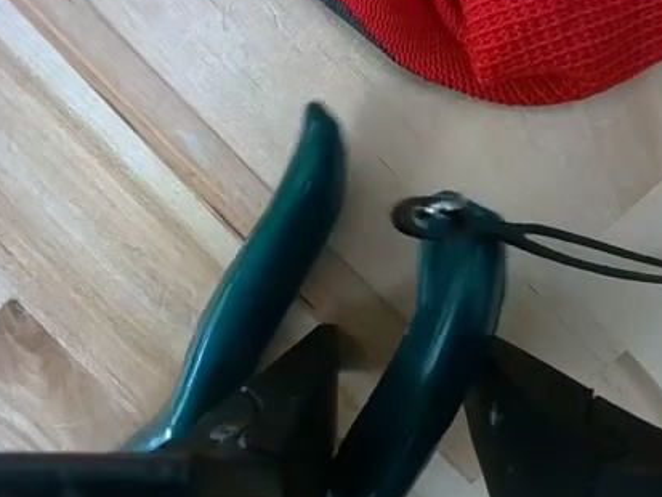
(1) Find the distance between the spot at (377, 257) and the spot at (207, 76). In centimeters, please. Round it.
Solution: 5
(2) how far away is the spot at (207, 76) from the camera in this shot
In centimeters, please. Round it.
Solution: 11
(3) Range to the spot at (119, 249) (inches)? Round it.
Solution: 5
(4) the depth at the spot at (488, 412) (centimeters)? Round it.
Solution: 9
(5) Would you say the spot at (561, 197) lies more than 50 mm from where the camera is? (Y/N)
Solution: Y
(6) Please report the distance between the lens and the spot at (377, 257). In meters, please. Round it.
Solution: 0.11
